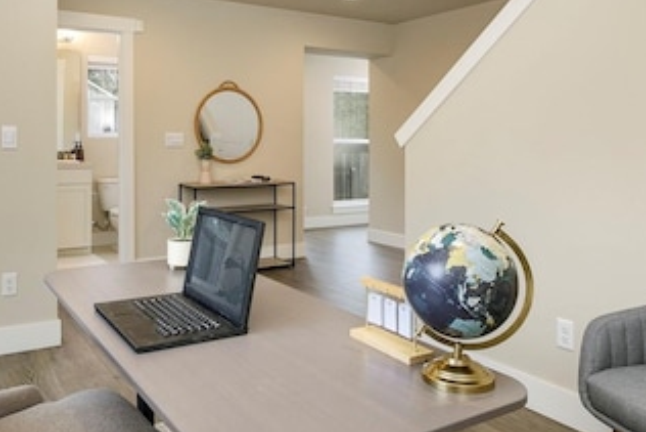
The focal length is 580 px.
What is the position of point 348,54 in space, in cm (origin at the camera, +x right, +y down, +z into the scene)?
(27, -181, 625)

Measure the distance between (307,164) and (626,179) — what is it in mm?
5896

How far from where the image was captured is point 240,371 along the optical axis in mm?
1214

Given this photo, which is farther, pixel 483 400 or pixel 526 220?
pixel 526 220

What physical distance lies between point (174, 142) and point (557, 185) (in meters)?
3.45

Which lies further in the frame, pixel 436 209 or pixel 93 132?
pixel 93 132

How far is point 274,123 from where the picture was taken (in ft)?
18.5

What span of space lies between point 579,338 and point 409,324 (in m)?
1.55

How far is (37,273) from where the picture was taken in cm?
330

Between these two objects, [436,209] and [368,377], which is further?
[436,209]

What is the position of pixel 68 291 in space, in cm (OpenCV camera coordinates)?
(-76, 22, 172)

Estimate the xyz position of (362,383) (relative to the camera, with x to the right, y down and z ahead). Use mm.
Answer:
(73, 319, 1201)

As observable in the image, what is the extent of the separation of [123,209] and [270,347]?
380 cm

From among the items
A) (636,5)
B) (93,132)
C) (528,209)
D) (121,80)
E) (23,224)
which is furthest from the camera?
(93,132)

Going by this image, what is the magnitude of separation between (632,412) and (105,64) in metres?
5.66

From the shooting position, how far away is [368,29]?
619 cm

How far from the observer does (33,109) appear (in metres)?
3.12

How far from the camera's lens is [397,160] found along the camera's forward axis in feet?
21.5

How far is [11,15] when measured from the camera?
9.72ft

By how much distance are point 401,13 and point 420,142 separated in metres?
3.12

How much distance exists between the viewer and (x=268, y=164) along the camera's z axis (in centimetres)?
567

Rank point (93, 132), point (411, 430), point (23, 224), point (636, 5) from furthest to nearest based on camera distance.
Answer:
point (93, 132), point (23, 224), point (636, 5), point (411, 430)

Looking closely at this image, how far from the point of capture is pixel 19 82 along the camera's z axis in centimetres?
305
